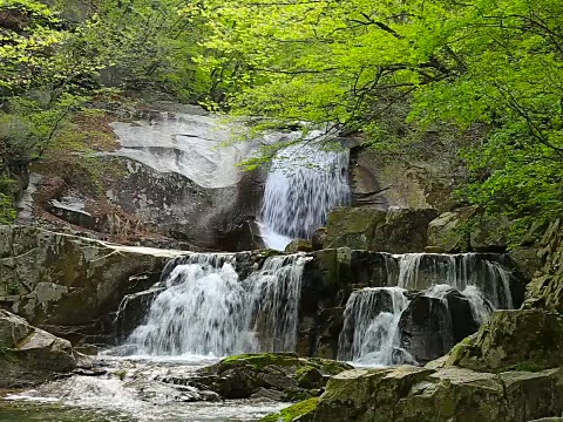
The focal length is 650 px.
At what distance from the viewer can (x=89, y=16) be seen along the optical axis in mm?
23406

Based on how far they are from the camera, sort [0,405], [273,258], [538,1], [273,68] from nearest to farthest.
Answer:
1. [538,1]
2. [0,405]
3. [273,68]
4. [273,258]

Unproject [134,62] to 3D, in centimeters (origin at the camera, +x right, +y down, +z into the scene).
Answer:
(-509, -513, 2251)

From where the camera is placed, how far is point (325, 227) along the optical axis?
1618 centimetres

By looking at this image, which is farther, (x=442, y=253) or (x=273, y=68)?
(x=442, y=253)

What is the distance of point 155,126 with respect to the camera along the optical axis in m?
21.8

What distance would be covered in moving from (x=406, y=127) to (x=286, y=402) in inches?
341

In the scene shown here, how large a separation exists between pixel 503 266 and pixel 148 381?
6.90 m

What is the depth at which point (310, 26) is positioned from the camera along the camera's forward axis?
319 inches

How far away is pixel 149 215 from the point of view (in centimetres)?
1894

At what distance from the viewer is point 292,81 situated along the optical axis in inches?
356

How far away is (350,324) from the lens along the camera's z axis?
37.7ft

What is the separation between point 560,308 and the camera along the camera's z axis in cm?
622

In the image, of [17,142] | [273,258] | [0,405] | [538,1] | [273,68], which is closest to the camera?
[538,1]

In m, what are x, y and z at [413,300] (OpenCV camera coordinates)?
(2.16, 1.47, 10.73)

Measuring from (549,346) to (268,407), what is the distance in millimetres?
3299

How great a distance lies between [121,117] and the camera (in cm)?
2206

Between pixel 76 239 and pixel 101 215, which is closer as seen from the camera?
pixel 76 239

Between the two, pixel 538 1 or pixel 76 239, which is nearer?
pixel 538 1

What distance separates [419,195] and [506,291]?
23.2 ft

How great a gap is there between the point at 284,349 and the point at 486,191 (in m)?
6.09

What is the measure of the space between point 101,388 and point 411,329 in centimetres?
494

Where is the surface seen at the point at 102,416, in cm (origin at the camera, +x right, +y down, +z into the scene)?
(-192, 220, 696)
